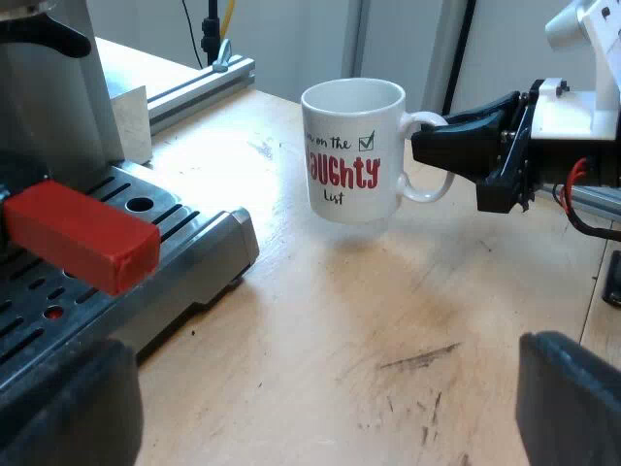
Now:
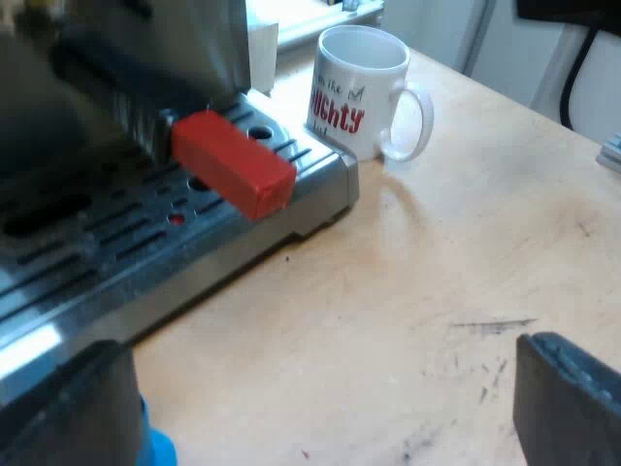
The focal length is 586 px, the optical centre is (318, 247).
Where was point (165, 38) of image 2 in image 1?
[15, 120]
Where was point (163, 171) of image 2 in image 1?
[31, 263]
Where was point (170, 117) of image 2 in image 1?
[0, 195]
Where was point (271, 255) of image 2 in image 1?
[174, 333]
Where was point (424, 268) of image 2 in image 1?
[339, 313]
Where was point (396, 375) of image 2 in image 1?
[330, 435]
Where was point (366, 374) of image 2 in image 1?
[298, 441]
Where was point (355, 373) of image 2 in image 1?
[286, 443]
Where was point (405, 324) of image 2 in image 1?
[330, 377]
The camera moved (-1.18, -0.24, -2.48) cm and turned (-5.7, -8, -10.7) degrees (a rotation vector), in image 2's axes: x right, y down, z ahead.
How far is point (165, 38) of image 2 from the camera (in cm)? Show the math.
Match in image 1: (15, 120)
Lens distortion: small
Without the rotation = (15, 120) rotated by (5.7, 8, 10.7) degrees = (137, 21)
Disparity in x = 137 - 165 = -28 px
Pixels from centre = 137 - 318 = -181 px
Depth = (focal length * move right - pixels from centre * move ahead) / disparity = (586 * (-1.18) - (-181) * (-2.48)) / (-28) = (-691.48 - 448.88) / (-28) = -1140.36 / (-28) = 40.7 cm
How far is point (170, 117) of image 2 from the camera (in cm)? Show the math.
Match in image 1: (0, 195)
Lens distortion: small
Without the rotation = (0, 195) rotated by (5.7, 8, 10.7) degrees = (114, 92)
Disparity in x = 114 - 170 = -56 px
Pixels from centre = 114 - 318 = -204 px
Depth = (focal length * move right - pixels from centre * move ahead) / disparity = (586 * (-1.18) - (-204) * (-2.48)) / (-56) = (-691.48 - 505.92) / (-56) = -1197.4 / (-56) = 21.4 cm
